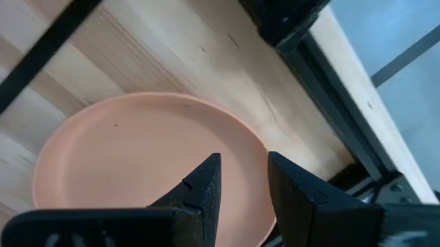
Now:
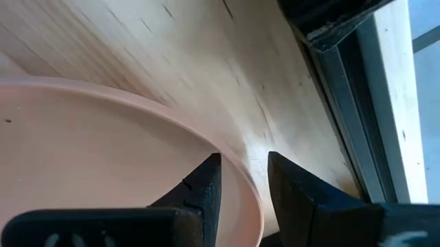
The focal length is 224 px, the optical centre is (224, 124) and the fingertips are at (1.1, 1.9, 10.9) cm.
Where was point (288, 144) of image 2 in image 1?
[287, 123]
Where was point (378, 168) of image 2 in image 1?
[357, 136]
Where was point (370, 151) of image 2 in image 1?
[346, 121]
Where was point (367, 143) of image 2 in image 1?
[341, 115]
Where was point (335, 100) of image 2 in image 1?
[308, 86]
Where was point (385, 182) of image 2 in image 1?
[369, 149]
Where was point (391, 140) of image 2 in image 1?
[355, 111]
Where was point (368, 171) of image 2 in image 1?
[352, 140]
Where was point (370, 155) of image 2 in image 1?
[347, 124]
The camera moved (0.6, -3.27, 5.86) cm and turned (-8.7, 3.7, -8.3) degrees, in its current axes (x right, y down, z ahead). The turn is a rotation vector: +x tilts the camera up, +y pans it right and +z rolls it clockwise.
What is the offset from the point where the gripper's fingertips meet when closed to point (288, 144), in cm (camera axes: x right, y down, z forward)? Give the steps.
Match in image 1: (287, 123)
Lens distortion: small
Corrected for the turn = (287, 123) rotated by (8.7, -3.7, 8.3) degrees = (274, 97)
Parallax in y = 97 - 144 = -47 px
Pixels from centre = 97 - 124 = -27 px
Depth = (focal length * move down - pixels from centre * move ahead) / parallax = (224 * (-3.27) - (-27) * 5.86) / (-47) = (-732.48 - (-158.22)) / (-47) = -574.26 / (-47) = 12.2 cm
Right of the camera = (x - centre x) * depth / focal length = (288 - 224) * 12.2 / 224 = 3.5 cm
Down from the camera = (y - centre y) * depth / focal length = (144 - 124) * 12.2 / 224 = 1.1 cm
Offset = (right, down, depth) - fingertips = (3.5, 1.1, 12.2) - (1.1, 1.9, 10.9) = (2.4, -0.8, 1.3) cm
Would the fingertips close on that exact spot? maybe
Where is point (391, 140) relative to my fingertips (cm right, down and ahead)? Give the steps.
Match in image 1: (355, 111)
Lens distortion: small
Corrected for the turn = (355, 111) rotated by (8.7, -3.7, 8.3) degrees = (341, 95)
Parallax in x = 341 - 391 = -50 px
Pixels from centre = 341 - 224 = 117 px
Depth = (focal length * move right - pixels from centre * move ahead) / parallax = (224 * 0.6 - 117 * 5.86) / (-50) = (134.4 - 685.62) / (-50) = -551.22 / (-50) = 11.0 cm
Right of the camera = (x - centre x) * depth / focal length = (391 - 224) * 11.0 / 224 = 8.2 cm
Down from the camera = (y - centre y) * depth / focal length = (140 - 124) * 11.0 / 224 = 0.8 cm
Offset = (right, down, depth) - fingertips = (8.2, 0.8, 11.0) - (1.1, 1.9, 10.9) = (7.1, -1.1, 0.1) cm
Would the fingertips close on that exact spot? no
